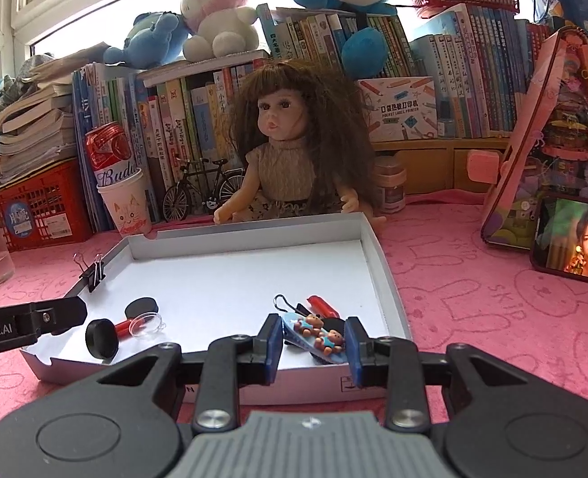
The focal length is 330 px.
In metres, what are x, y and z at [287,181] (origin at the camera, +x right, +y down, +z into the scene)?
(-0.008, -0.074, 0.428)

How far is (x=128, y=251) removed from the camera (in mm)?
400

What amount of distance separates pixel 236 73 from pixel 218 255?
0.956 ft

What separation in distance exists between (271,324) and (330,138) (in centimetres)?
30.8

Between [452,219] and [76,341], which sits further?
[452,219]

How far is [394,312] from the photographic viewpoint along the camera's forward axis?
0.741ft

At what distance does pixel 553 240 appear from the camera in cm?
26.1

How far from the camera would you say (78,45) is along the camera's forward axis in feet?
1.990

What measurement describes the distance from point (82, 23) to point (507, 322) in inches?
39.66

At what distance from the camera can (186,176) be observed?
1.720 feet

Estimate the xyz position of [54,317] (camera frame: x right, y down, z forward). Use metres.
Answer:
(-0.131, 0.042, 0.145)

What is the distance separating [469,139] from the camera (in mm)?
460

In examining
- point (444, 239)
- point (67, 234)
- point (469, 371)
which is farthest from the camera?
point (67, 234)

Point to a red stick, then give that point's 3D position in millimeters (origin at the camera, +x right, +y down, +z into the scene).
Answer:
(124,326), at (-151, 76, 263)

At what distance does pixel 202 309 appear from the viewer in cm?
29.5

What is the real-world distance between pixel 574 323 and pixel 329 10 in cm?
54.4

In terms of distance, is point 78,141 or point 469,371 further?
point 78,141

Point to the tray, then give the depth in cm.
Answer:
(250, 236), 38.8 cm

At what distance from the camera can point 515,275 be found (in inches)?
10.85
